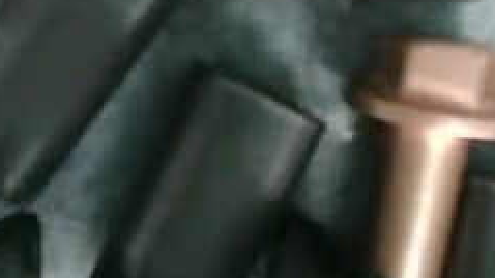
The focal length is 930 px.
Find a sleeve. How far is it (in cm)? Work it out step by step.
Pixel: (204, 216)
Endpoints: (141, 193), (258, 252)
Apparent span = √((258 - 141)² + (252 - 193)²) = 131 px
Real span ≈ 1.5 cm
Depth = focal length · real span / apparent span = 930 · 1.5 / 131 = 10.6 cm
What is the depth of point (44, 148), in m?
0.106
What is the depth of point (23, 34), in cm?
10.6
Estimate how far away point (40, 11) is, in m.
0.105
